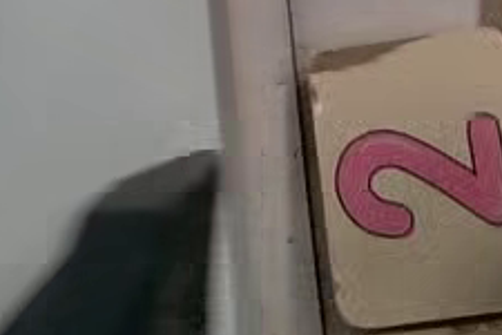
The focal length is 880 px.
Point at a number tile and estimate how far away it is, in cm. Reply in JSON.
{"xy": [438, 224], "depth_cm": 11.0}
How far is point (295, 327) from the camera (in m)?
0.110
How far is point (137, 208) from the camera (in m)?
0.079
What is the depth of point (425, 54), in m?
0.115
